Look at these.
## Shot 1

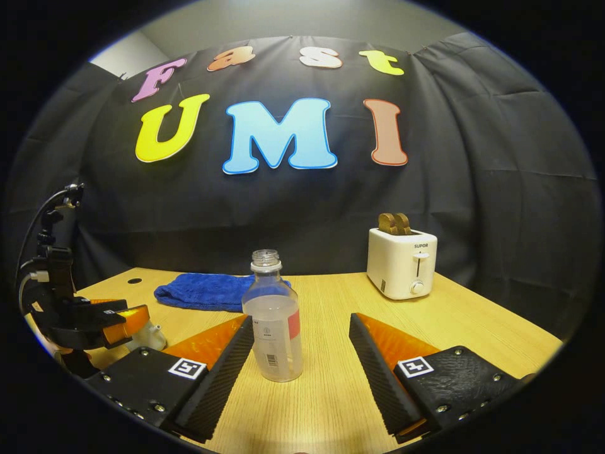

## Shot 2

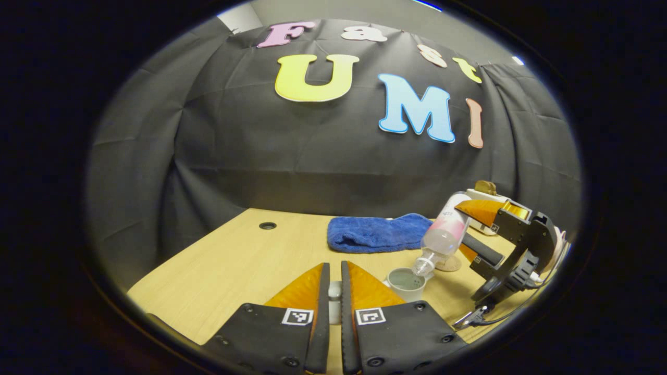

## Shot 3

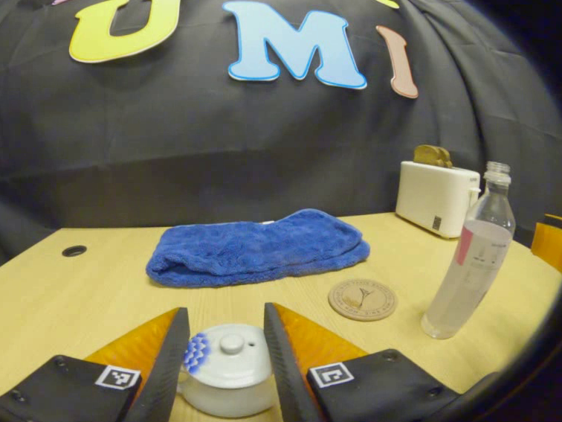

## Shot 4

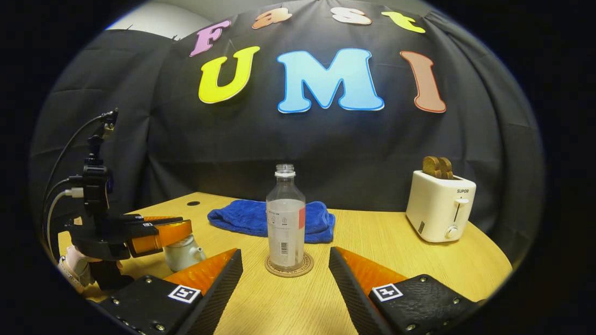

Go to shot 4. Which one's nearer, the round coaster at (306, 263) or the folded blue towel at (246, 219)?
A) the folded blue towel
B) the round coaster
B) the round coaster
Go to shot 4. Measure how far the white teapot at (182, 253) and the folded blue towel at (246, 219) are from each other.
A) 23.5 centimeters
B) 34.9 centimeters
A) 23.5 centimeters
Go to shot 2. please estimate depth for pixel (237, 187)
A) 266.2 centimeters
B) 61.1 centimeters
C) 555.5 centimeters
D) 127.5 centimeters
B) 61.1 centimeters
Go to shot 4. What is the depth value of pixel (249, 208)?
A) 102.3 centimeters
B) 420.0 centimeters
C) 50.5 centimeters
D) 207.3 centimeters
C) 50.5 centimeters
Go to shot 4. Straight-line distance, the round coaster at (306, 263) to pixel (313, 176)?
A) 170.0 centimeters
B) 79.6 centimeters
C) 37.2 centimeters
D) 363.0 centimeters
C) 37.2 centimeters
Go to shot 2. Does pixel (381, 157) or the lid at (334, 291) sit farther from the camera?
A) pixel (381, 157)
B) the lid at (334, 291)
A) pixel (381, 157)
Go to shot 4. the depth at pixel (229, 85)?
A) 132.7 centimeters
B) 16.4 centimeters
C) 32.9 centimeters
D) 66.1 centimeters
D) 66.1 centimeters
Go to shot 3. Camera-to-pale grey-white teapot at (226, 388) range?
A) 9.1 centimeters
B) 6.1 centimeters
A) 9.1 centimeters
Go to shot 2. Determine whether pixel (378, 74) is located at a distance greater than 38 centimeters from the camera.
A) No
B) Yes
B) Yes
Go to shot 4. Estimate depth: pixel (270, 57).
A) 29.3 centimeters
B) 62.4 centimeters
B) 62.4 centimeters
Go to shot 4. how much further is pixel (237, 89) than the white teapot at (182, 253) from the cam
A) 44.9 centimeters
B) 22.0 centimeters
A) 44.9 centimeters
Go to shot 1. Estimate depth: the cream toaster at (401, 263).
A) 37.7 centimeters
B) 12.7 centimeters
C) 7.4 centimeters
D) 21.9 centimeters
A) 37.7 centimeters
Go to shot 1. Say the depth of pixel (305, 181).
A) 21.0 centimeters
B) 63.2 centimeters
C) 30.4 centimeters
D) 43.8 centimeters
B) 63.2 centimeters
